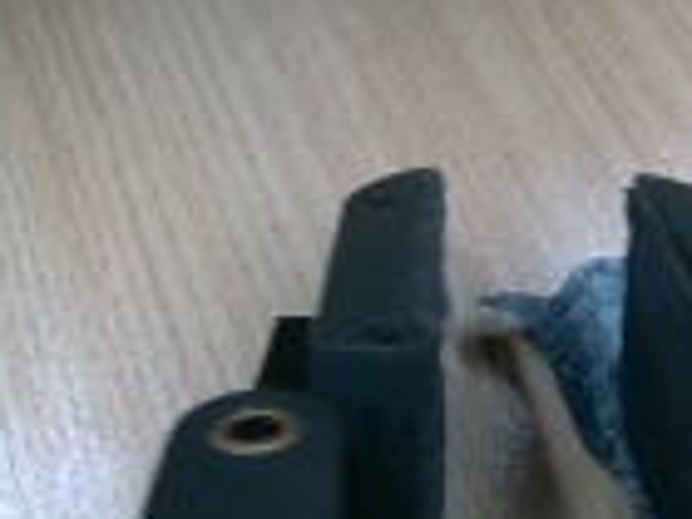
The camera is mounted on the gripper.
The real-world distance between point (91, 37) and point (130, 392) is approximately 1.9 inches.
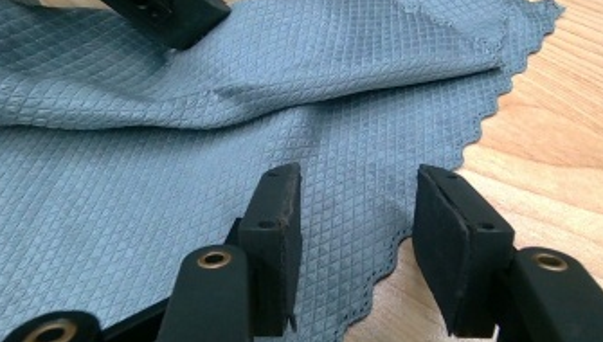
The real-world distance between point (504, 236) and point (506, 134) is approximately 2.9 inches.
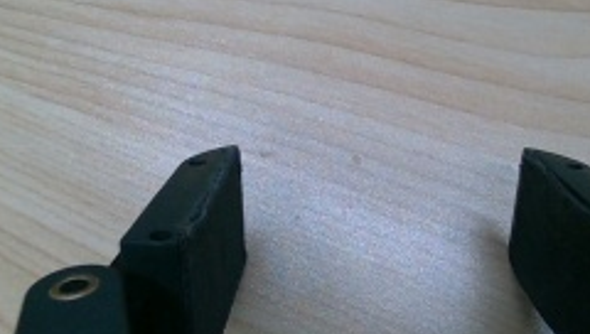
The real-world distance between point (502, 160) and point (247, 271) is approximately 2.4 inches.
